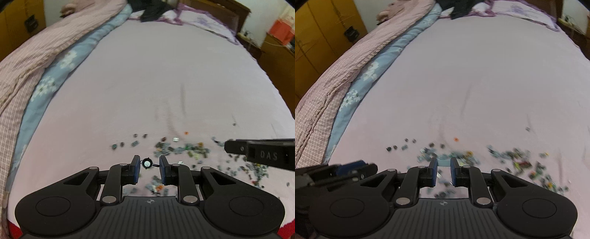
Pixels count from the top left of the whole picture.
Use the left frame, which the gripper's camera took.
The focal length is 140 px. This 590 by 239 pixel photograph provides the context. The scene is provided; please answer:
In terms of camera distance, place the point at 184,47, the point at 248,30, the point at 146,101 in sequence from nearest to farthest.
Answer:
the point at 146,101
the point at 184,47
the point at 248,30

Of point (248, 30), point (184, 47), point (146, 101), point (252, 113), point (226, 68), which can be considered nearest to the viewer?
point (146, 101)

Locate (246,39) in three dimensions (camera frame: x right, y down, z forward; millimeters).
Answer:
(1271, -1154, 1226)

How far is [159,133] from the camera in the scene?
34.4 cm

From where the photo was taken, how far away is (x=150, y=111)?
38.3cm

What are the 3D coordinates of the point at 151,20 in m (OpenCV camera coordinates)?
(0.008, -0.979, 1.010)

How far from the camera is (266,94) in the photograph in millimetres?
592

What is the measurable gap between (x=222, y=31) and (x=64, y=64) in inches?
62.61

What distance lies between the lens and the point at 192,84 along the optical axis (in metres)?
0.483

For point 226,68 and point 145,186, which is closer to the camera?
point 145,186

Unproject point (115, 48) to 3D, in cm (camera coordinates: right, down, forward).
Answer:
(-18.2, -39.8, 60.9)

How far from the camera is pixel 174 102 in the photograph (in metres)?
0.414

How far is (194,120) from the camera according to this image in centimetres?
38.1

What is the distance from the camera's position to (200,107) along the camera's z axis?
1.367 feet

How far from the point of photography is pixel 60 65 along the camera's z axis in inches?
15.92

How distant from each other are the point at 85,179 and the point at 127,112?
30.6 centimetres

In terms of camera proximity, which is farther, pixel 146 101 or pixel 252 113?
pixel 252 113

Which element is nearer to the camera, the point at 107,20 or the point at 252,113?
the point at 252,113

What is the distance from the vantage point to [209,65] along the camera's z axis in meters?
0.616

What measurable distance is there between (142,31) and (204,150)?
0.886 m

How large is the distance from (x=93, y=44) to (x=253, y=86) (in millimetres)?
902

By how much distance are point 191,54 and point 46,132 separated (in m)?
0.747

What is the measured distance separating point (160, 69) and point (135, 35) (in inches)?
17.23
